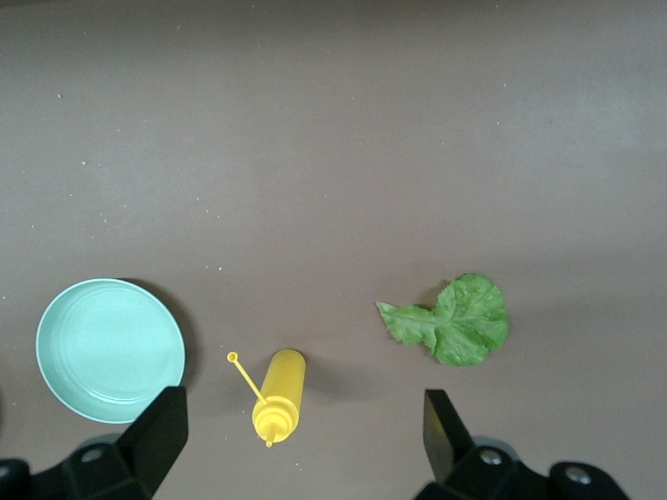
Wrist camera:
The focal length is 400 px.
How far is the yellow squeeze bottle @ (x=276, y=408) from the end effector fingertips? 25.7 centimeters
